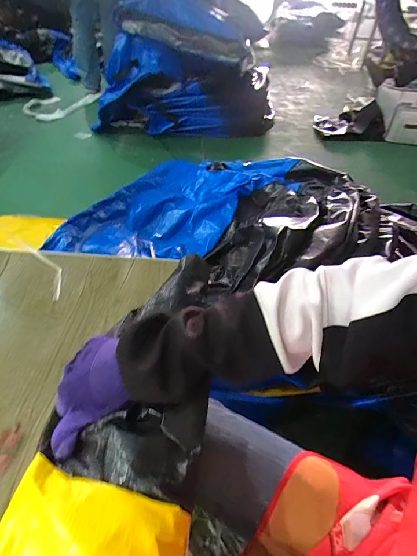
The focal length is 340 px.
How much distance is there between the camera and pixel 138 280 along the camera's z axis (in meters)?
0.55

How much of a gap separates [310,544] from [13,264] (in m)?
0.59

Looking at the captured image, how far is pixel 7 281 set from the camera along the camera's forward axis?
0.55 metres

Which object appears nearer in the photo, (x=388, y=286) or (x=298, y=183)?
(x=388, y=286)

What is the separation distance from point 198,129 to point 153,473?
6.316 ft

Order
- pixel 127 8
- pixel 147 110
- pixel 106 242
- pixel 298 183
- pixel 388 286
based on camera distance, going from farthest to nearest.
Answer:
pixel 147 110, pixel 127 8, pixel 298 183, pixel 106 242, pixel 388 286

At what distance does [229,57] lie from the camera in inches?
60.72

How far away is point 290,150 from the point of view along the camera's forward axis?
203.4cm

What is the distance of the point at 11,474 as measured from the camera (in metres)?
0.36

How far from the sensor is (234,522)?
432 millimetres

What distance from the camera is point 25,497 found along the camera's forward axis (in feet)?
1.02

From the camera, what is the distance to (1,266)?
1.869 ft

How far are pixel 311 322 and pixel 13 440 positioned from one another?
0.36 meters

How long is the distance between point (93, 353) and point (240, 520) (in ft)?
0.94

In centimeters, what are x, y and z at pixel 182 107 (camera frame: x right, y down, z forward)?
(-13.6, -90.2, 178.2)

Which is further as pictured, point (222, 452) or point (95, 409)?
point (222, 452)

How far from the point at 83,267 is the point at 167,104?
1.48 meters

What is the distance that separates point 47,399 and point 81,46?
93.22 inches

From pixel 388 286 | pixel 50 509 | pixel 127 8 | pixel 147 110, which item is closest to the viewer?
pixel 388 286

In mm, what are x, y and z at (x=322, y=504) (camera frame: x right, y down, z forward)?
(139, 277, 412)

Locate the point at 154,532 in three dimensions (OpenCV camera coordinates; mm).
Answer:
(-45, 215, 285)

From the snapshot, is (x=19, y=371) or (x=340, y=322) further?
(x=19, y=371)

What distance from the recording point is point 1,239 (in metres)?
1.30
